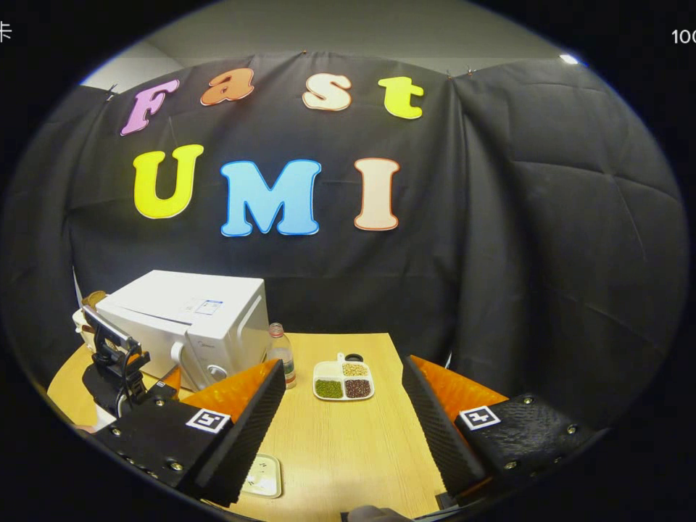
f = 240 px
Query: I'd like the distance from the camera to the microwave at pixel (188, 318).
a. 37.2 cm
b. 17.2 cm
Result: a
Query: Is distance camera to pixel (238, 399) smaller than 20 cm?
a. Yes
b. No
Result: a
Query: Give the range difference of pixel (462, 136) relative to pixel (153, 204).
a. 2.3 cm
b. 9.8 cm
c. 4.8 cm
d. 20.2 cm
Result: b
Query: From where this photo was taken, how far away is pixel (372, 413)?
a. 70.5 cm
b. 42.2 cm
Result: b
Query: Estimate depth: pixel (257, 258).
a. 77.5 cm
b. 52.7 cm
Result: a
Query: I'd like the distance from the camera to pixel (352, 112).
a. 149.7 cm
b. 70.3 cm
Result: b
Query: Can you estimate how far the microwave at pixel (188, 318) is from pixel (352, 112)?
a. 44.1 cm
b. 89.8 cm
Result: b
